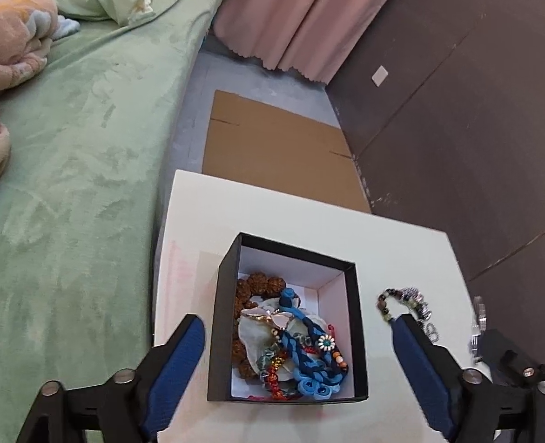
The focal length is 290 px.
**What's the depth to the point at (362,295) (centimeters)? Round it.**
Roughly 30 cm from the viewpoint.

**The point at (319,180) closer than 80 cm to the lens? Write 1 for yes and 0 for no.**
0

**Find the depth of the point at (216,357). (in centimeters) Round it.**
Somewhere near 18 cm.

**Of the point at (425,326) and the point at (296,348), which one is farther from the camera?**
The farther one is the point at (425,326).

